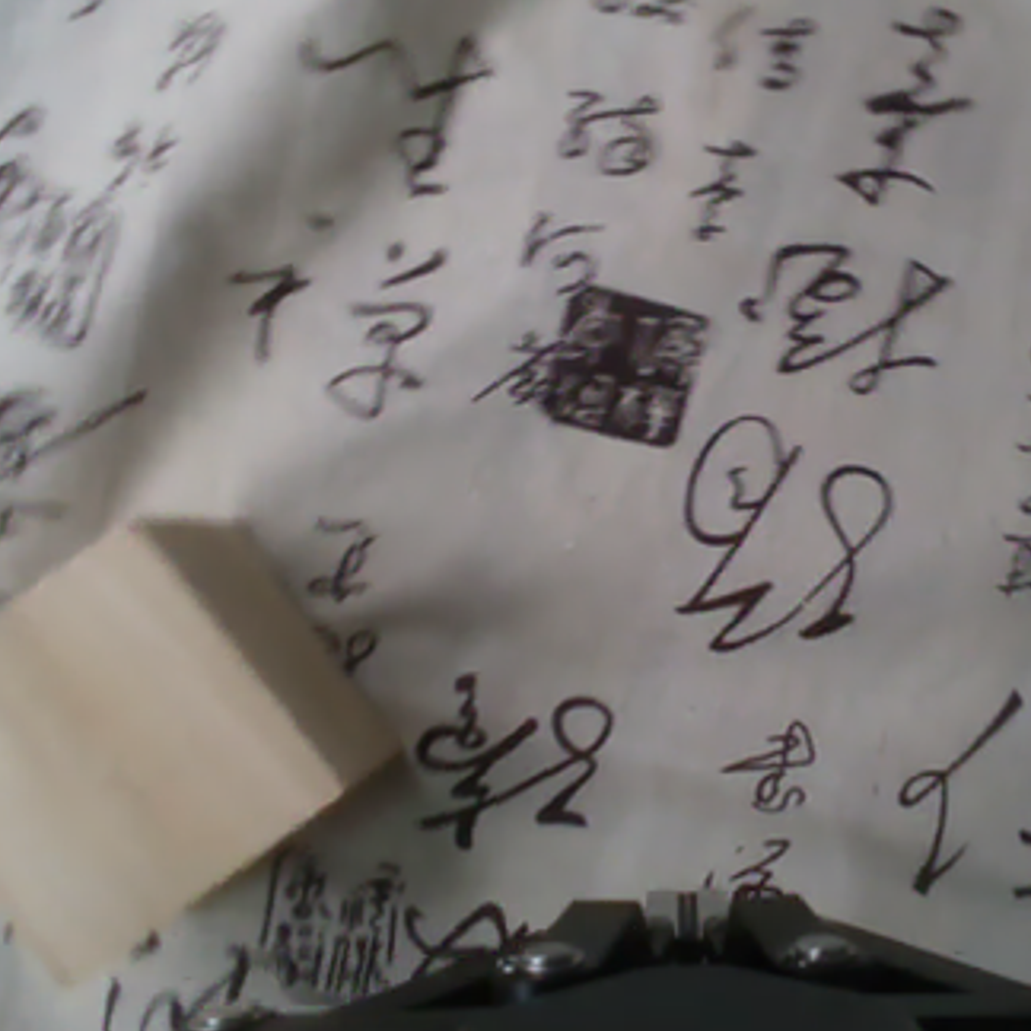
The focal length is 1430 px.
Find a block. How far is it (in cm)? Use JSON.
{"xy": [116, 739], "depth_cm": 24.5}
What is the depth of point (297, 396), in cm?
30.1
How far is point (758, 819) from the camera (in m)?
0.304
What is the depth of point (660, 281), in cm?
30.6
